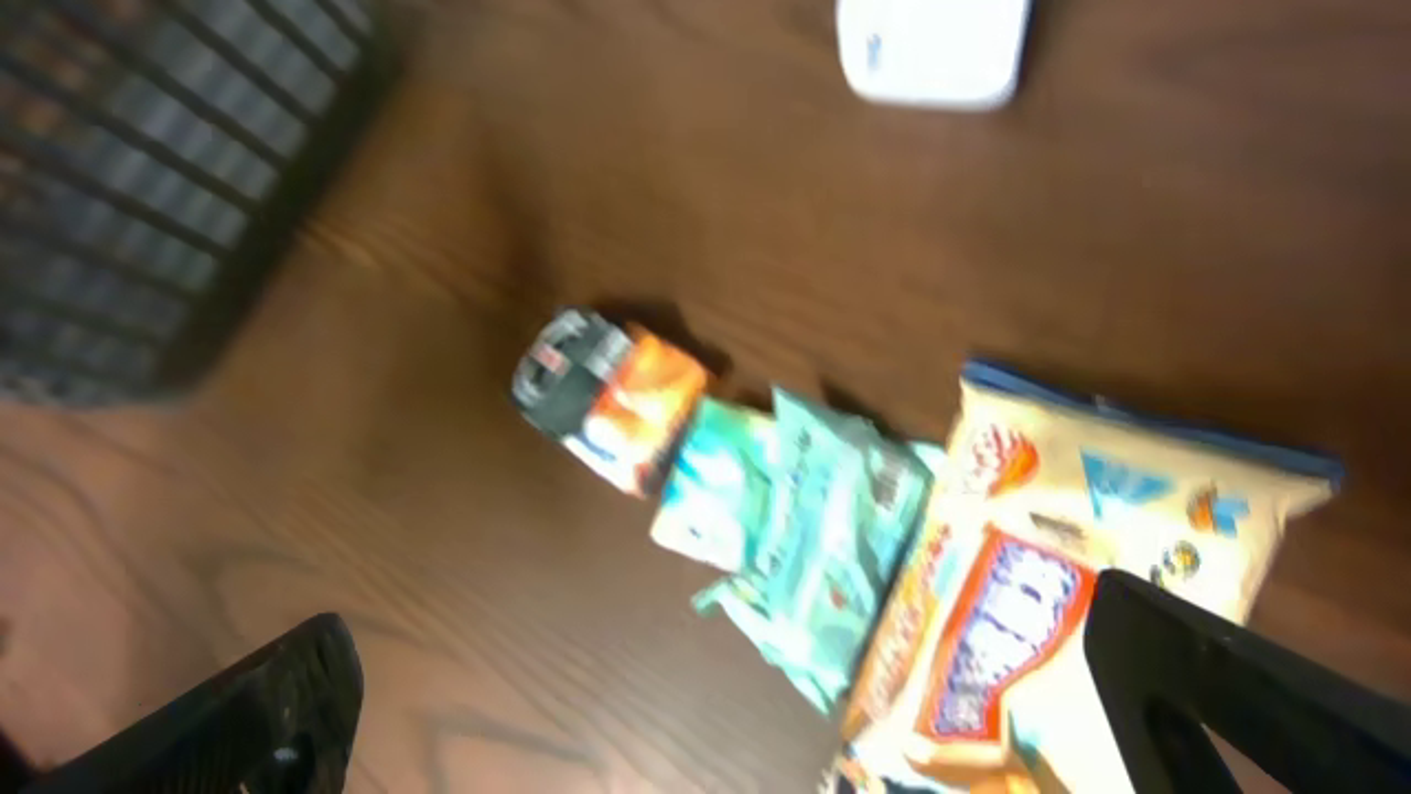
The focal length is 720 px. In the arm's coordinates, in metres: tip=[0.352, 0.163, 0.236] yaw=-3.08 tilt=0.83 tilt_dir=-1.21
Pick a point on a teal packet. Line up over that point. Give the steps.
Teal packet: at (801, 598)
Spot straight below the gripper: (862, 658)
Offset right in the image ≈ -0.021 m
Offset up in the image ≈ 0.022 m
Image right, in the arm's axes = (cos(yaw), sin(yaw)) = (cos(-3.08), sin(-3.08)) = (-0.998, -0.062)
Image up, in the arm's axes = (-sin(yaw), cos(yaw)) = (0.062, -0.998)
Move = offset right * image right + offset up * image up = -0.021 * (-0.998, -0.062) + 0.022 * (0.062, -0.998) = (0.022, -0.021) m
Goal = tip + move = (0.352, 0.163) + (0.022, -0.021) = (0.374, 0.142) m
Distance to move = sqrt(0.022^2 + (-0.021)^2) = 0.030 m
Lined up before moving (within 0.02 m)? 0.030 >= 0.02, so no
